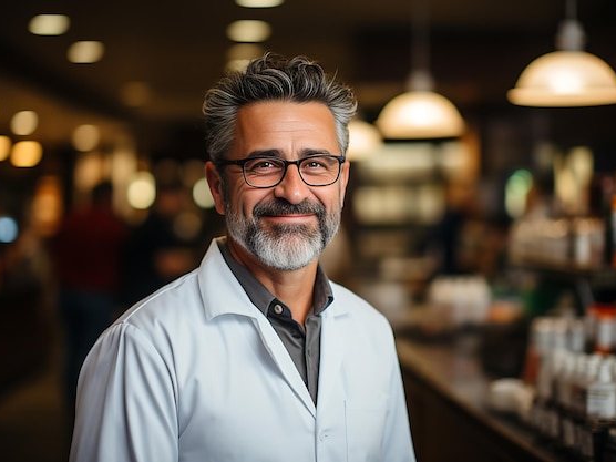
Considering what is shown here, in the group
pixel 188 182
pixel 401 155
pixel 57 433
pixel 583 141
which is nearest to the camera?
pixel 57 433

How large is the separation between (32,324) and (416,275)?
447cm

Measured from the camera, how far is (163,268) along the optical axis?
669 centimetres

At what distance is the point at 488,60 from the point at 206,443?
769 centimetres

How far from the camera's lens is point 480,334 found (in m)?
5.51

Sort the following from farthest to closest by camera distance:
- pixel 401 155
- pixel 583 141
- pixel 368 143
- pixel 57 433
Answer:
pixel 401 155, pixel 583 141, pixel 368 143, pixel 57 433

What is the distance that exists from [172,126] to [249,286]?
60.6 feet

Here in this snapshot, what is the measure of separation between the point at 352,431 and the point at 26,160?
11795mm

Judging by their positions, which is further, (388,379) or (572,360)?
(572,360)

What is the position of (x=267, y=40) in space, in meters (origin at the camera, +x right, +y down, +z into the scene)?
(-0.41, -1.94, 8.92)

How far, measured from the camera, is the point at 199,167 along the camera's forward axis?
2348cm

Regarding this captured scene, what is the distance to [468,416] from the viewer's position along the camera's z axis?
3.62m

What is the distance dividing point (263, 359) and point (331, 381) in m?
0.18

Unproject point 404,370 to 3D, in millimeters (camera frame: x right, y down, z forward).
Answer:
(542, 781, 4915)

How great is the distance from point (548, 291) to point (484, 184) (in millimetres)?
6675

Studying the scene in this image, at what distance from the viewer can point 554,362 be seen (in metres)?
3.16

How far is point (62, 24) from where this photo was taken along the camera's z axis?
7801 mm

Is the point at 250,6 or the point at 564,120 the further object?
the point at 564,120

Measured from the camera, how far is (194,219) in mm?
23505

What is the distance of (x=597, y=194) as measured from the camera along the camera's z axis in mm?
4071

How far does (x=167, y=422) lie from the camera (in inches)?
71.0

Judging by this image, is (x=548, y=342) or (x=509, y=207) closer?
(x=548, y=342)

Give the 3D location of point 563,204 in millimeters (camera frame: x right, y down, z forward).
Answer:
(1549, -161, 5338)
